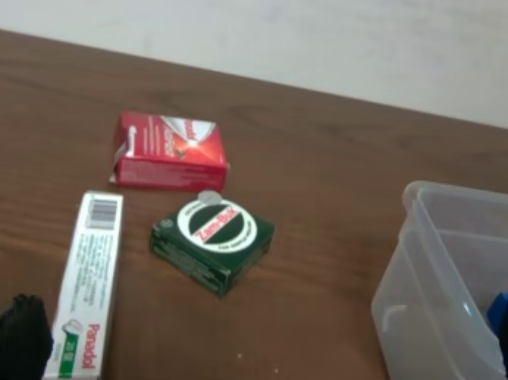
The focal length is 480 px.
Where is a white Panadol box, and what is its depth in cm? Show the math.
Position in the image: (85, 300)
Opposite edges: (59, 298), (110, 307)
Size in the image = sqrt((110 - 59)^2 + (307 - 298)^2) = 52 px
Real size: about 2.4 cm
Distance = focal length * real size / size in the image = 480 * 2.4 / 52 = 22.2 cm
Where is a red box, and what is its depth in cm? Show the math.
Position in the image: (169, 148)
Opposite edges: (117, 147), (225, 158)
Size in the image = sqrt((225 - 117)^2 + (158 - 147)^2) = 109 px
Real size: about 8.6 cm
Distance = focal length * real size / size in the image = 480 * 8.6 / 109 = 37.9 cm
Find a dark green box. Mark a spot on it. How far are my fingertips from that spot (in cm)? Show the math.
Where the fingertips would meet: at (259, 317), depth: about 9.5 cm
Dark green box: at (212, 239), depth: about 31.9 cm
Forward = object depth - fingertip depth = 31.9 - 9.5 = 22.4 cm
Right of the fingertips: about -3.4 cm
Down from the fingertips: about 2.7 cm
Distance = sqrt(forward^2 + right^2 + down^2) = sqrt(22.4^2 + (-3.4)^2 + 2.7^2) = 22.8 cm
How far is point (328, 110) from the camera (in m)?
0.594
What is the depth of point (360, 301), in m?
0.341
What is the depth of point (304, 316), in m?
0.317
